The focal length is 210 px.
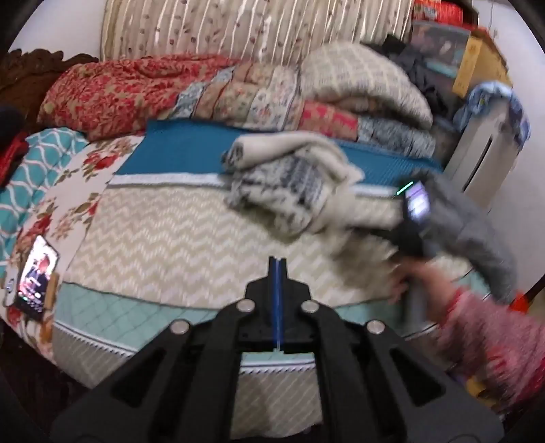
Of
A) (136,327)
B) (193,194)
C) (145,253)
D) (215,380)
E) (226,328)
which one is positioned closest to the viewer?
(215,380)

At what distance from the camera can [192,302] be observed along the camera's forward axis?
0.245 m

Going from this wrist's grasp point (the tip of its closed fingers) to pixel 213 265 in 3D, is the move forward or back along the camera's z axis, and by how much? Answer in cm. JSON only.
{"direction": "forward", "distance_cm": 16.2}

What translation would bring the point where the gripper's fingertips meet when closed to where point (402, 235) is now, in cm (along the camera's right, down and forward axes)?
(16.9, -0.9, 10.9)

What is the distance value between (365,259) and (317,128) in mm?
486

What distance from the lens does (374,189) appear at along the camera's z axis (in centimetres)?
50.5

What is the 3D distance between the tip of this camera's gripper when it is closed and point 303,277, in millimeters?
186

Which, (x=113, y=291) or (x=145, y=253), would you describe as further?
(x=145, y=253)

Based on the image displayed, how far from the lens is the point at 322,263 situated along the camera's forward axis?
0.325m

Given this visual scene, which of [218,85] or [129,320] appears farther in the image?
[218,85]

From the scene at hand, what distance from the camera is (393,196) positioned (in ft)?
1.644

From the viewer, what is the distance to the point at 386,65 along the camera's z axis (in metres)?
0.609

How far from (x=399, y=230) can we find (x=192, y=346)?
0.270 metres

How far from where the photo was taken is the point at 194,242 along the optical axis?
1.032ft

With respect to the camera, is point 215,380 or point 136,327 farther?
point 136,327

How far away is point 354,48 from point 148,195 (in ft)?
3.333

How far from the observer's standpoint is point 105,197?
0.358 meters

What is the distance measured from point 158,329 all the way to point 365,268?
0.327m

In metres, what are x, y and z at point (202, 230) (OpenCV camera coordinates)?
(-0.122, 0.025, 0.336)

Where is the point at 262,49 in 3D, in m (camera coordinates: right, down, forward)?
(-0.072, -0.897, 0.869)

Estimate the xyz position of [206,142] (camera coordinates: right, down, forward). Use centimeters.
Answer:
(-20.0, -21.4, 56.4)

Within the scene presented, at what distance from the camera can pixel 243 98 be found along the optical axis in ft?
1.990

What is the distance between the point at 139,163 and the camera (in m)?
0.464

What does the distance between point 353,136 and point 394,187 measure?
9.97 inches

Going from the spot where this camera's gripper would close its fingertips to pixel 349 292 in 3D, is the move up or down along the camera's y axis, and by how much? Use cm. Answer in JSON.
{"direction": "down", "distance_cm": 8.1}

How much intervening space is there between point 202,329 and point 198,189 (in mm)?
378

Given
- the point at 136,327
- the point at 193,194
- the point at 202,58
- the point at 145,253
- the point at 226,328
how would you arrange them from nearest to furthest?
the point at 226,328 → the point at 136,327 → the point at 145,253 → the point at 193,194 → the point at 202,58
